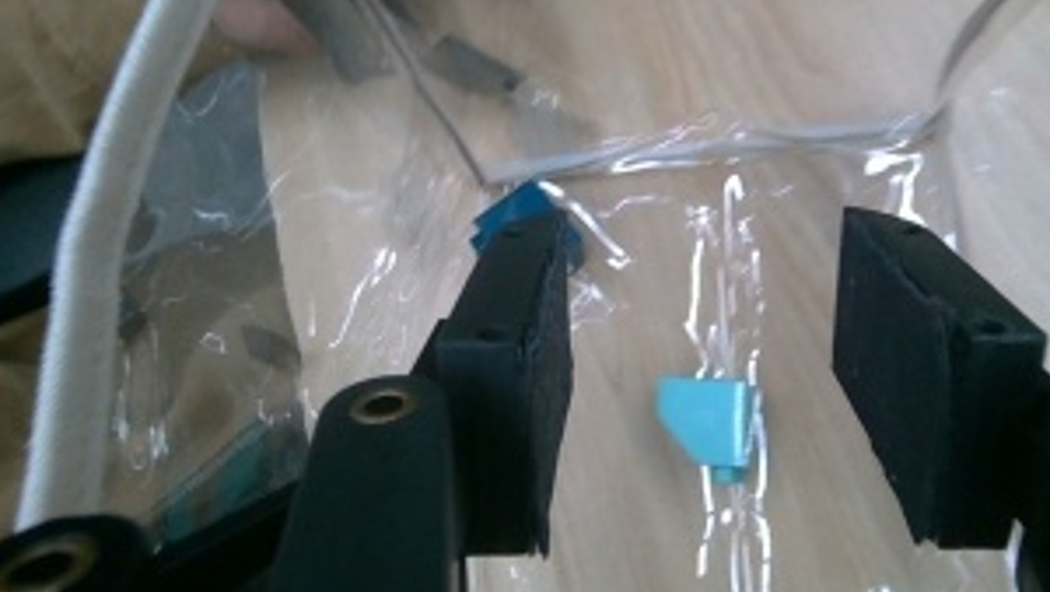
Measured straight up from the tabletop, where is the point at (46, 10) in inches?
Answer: 2.2
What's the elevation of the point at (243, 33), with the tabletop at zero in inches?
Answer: 1.4
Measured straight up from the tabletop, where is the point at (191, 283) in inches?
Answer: 0.0
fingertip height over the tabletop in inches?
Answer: 7.5
